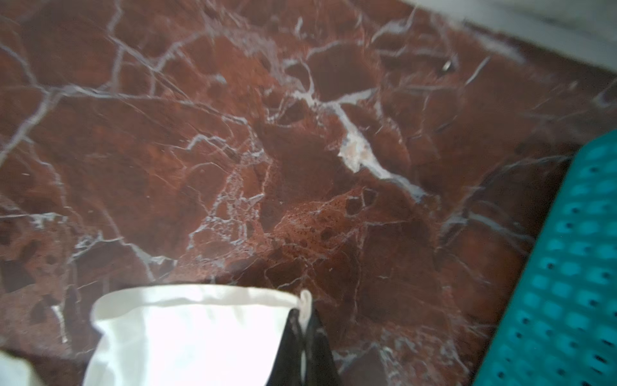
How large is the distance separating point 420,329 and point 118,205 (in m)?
0.227

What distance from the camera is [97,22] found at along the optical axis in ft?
0.525

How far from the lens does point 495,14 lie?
143 millimetres

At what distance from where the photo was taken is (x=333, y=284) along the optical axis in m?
0.149

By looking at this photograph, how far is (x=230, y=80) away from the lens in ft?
0.505

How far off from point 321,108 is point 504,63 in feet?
0.402

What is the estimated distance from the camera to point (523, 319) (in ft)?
0.414

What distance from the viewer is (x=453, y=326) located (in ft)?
0.472

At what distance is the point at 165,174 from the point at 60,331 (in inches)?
5.29

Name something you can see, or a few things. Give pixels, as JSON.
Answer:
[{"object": "teal plastic basket", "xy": [574, 267]}]

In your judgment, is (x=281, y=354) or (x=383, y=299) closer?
(x=281, y=354)

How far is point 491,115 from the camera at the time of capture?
143 millimetres

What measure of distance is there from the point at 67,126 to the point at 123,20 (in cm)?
8.4

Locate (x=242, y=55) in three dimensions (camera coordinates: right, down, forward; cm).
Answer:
(-4.1, -9.2, 15.3)

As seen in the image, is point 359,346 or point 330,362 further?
point 359,346

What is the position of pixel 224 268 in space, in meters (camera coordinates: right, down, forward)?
(-0.054, 0.049, 0.153)

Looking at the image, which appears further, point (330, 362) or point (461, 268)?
point (461, 268)

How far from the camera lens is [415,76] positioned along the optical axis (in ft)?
0.479
